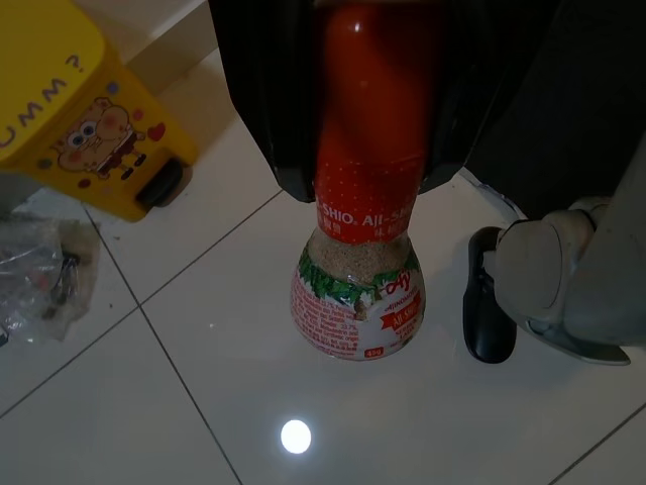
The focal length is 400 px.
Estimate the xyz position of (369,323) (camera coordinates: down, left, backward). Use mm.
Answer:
(20, -12, -106)

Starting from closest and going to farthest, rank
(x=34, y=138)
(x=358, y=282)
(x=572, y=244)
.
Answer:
(x=358, y=282)
(x=572, y=244)
(x=34, y=138)

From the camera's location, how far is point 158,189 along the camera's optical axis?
63.7 centimetres

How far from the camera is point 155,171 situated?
0.628 m

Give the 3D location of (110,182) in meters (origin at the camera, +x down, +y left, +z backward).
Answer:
(-0.094, 0.297, -0.559)

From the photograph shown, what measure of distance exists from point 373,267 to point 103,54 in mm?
467

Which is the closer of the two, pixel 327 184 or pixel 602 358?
pixel 327 184

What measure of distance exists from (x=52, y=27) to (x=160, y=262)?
0.342 meters

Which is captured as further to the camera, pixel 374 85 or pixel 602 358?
pixel 602 358

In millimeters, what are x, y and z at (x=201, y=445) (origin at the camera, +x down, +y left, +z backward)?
(283, 175, -576)

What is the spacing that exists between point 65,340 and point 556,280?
0.692 metres

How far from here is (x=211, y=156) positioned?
2.221 feet

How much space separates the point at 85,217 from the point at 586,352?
0.732 m

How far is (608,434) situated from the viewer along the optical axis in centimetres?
50.2

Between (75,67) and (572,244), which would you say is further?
(75,67)

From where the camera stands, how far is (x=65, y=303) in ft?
2.089

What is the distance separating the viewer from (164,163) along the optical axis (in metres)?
0.630

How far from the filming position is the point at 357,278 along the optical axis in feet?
0.323

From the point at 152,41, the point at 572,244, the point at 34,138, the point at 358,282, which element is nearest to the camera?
the point at 358,282

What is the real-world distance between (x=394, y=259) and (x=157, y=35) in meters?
0.691

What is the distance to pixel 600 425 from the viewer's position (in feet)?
1.652

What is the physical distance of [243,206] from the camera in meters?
0.648

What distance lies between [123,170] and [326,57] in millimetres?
579
